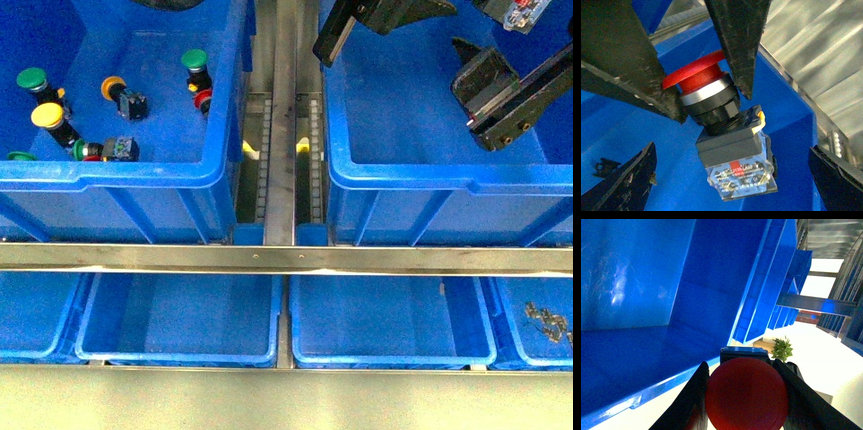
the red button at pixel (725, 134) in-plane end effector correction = 0.3 cm to the left, then 1.4 cm up.
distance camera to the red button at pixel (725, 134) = 9.1 cm.
